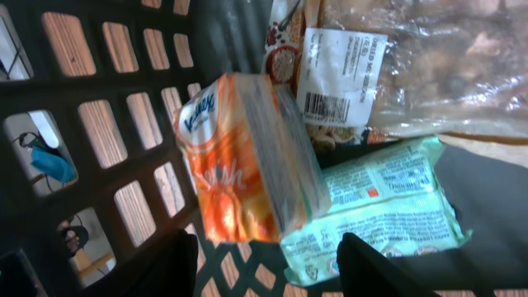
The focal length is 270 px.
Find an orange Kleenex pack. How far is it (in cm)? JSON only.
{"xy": [262, 194], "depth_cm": 11.6}
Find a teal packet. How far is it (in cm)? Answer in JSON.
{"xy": [402, 219], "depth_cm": 15.4}
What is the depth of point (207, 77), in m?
0.174
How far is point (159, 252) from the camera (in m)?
0.073
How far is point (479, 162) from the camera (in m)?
0.159
